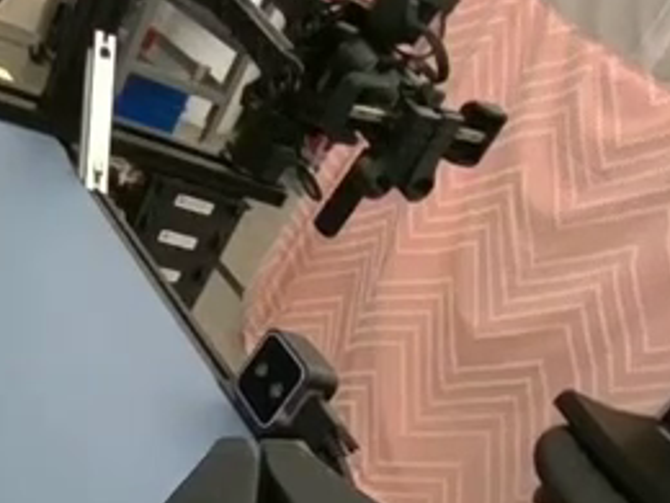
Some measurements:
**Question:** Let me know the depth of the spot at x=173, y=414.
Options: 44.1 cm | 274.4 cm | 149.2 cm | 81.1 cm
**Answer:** 44.1 cm

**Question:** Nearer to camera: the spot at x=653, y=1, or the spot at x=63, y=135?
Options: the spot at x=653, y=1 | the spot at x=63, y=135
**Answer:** the spot at x=63, y=135

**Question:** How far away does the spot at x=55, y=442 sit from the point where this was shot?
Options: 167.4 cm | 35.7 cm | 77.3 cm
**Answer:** 35.7 cm

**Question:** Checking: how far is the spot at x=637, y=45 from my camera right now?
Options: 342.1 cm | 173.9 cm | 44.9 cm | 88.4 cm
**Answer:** 173.9 cm

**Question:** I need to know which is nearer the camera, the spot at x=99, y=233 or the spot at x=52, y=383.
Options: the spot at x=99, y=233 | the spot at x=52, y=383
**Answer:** the spot at x=52, y=383

